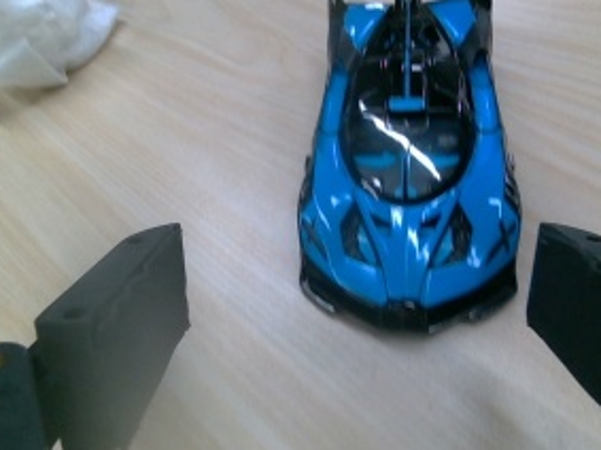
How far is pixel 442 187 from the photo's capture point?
13.6cm

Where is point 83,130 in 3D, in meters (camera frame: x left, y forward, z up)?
(0.102, 0.222, 0.045)

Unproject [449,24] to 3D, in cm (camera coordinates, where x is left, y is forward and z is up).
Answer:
(-5.4, 16.5, 7.3)

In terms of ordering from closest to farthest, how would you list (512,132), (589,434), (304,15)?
(589,434) < (512,132) < (304,15)

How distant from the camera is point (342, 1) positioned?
18.9cm

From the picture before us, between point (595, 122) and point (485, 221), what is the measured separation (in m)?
0.084

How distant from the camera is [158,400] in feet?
0.457

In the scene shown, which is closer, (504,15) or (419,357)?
(419,357)

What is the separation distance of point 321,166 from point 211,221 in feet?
0.172

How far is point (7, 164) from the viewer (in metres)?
0.217

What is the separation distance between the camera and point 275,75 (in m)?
0.222

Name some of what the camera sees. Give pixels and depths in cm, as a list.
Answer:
- blue toy car [410, 168]: 14.0 cm

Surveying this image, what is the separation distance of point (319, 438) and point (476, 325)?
56 mm

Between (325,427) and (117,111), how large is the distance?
17.7cm

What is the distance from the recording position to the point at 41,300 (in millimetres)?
168

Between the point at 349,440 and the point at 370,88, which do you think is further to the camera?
the point at 370,88

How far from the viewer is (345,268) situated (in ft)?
0.443

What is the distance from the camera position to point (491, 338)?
13.3cm
